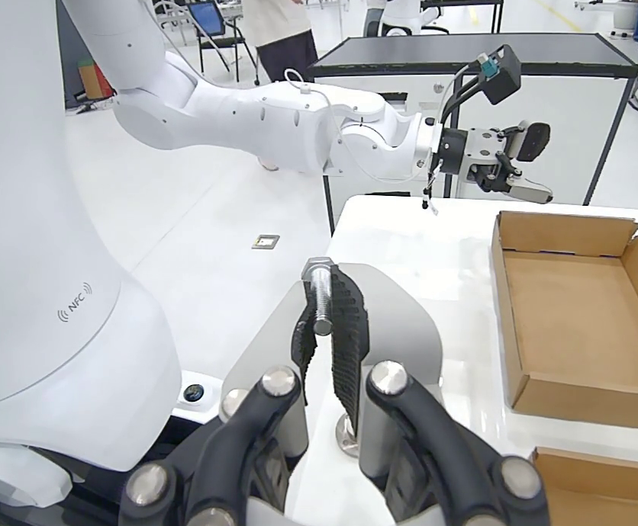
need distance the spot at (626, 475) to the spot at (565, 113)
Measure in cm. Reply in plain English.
A string stretched from the spot at (626, 475) to the spot at (565, 113) would measure 80.7 cm.
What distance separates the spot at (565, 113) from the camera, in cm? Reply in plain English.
Looking through the camera, the spot at (565, 113) is about 80.3 cm away.
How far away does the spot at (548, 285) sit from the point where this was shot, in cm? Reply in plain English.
From where the picture was taken, the spot at (548, 285) is about 52.1 cm away.
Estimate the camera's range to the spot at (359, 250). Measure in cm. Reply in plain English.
From where the picture was taken, the spot at (359, 250) is about 64.7 cm away.
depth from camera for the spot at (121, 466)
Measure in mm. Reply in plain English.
The spot at (121, 466) has a depth from the camera of 392 mm.
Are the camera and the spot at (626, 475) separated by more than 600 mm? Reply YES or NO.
NO
